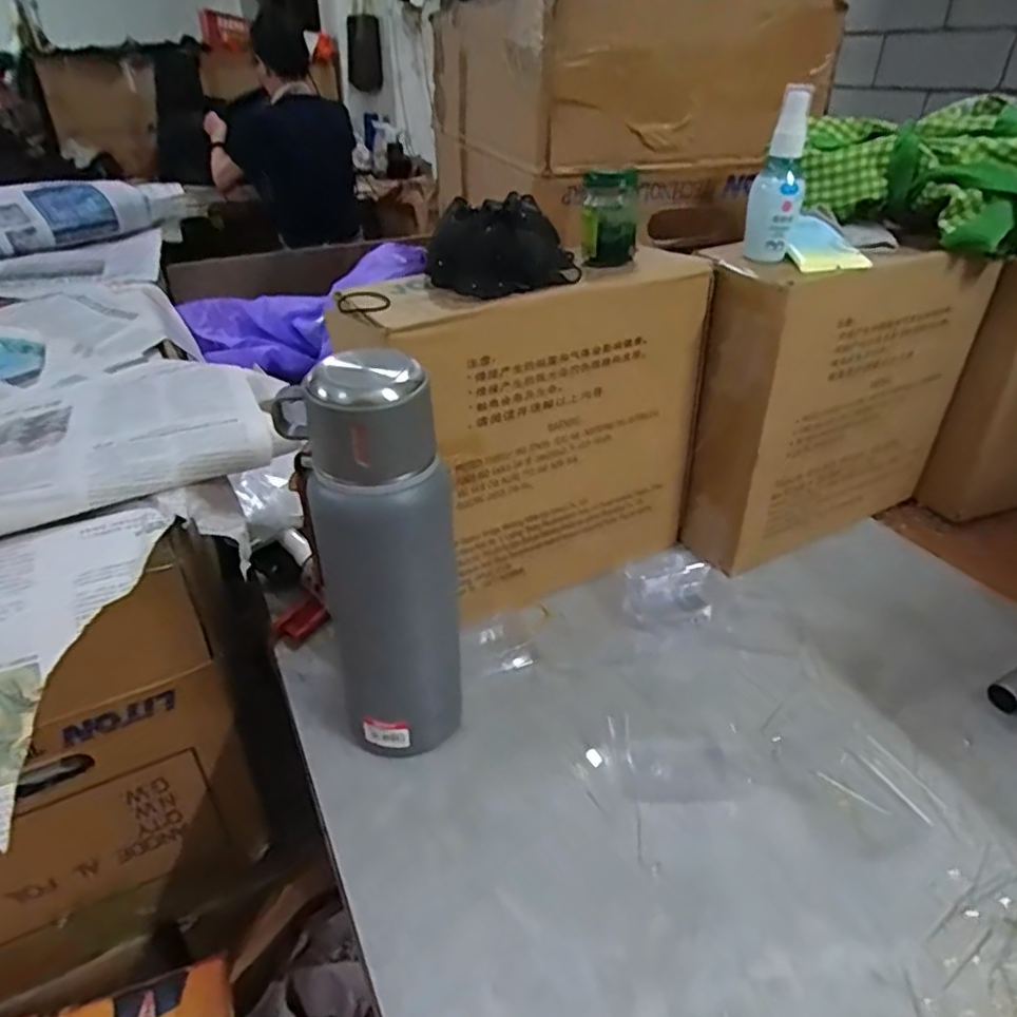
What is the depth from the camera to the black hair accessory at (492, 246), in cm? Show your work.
Edges: (423, 270), (580, 269)
Physical size across the view ≈ 11.3 cm
Size in the image = sqrt((580 - 423)^2 + (270 - 269)^2) = 157 px
Focal length ≈ 700 px
Distance from the camera = focal length * physical size / size in the image = 700 * 11.3 / 157 = 50.4 cm
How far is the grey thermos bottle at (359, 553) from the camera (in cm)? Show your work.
Edges: (336, 354), (436, 748)
Physical size across the view ≈ 25.4 cm
Size in the image = sqrt((436 - 336)^2 + (748 - 354)^2) = 406 px
Distance from the camera = focal length * physical size / size in the image = 700 * 25.4 / 406 = 43.8 cm
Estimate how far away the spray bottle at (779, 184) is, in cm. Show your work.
Edges: (810, 85), (752, 261)
Physical size across the view ≈ 14.2 cm
Size in the image = sqrt((810 - 752)^2 + (261 - 85)^2) = 185 px
Distance from the camera = focal length * physical size / size in the image = 700 * 14.2 / 185 = 53.7 cm
